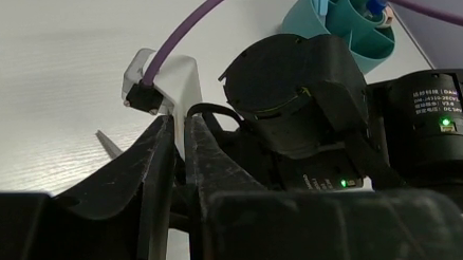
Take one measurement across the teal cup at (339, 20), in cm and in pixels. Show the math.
Real span ≈ 15.4 cm
Edges: (299, 0), (393, 48)
Apparent span = √((393 − 299)² + (48 − 0)²) = 106 px
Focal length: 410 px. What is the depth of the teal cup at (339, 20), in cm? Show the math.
Distance from the camera = focal length × real span / apparent span = 410 × 15.4 / 106 = 59.6 cm
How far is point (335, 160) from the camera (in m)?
0.254
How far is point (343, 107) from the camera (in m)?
0.221
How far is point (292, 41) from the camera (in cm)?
23.9
